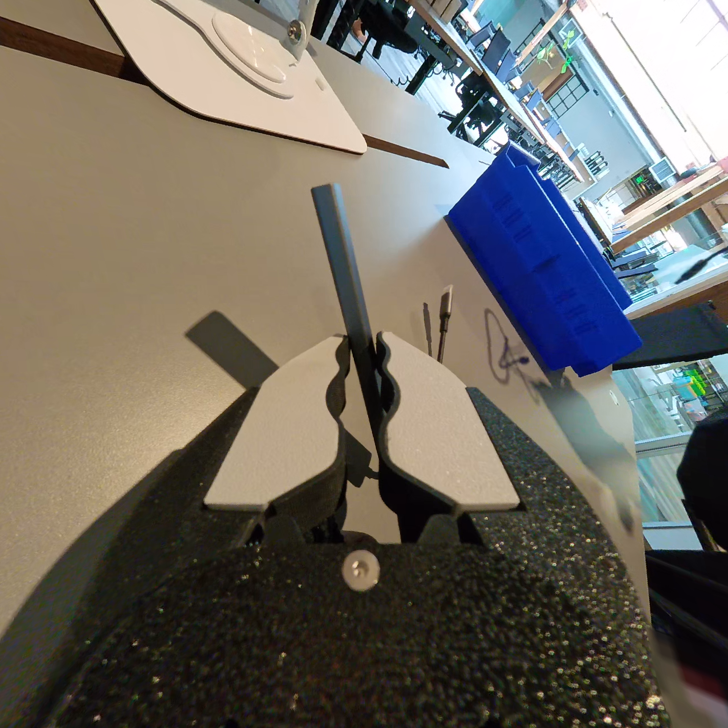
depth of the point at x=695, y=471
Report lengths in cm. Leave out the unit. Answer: 38.8
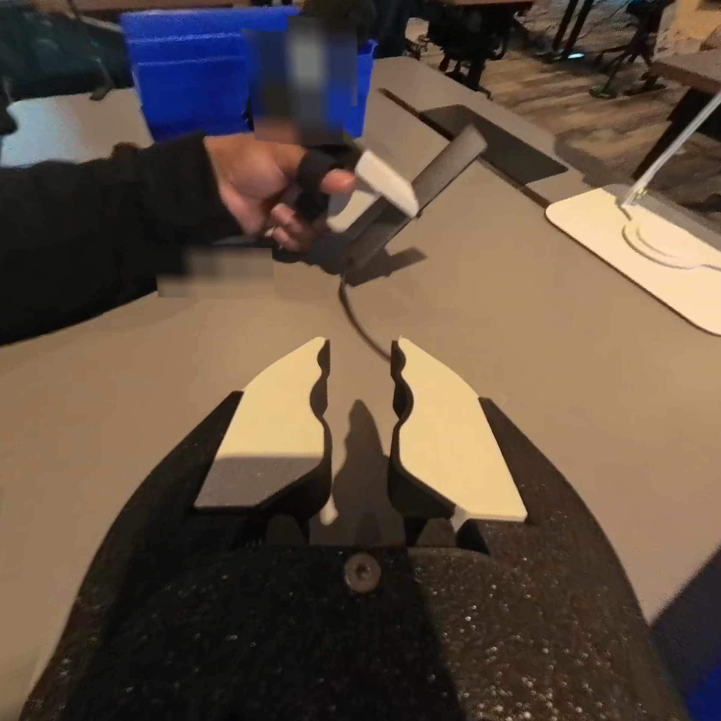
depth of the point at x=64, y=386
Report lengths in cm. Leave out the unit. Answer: 22.6
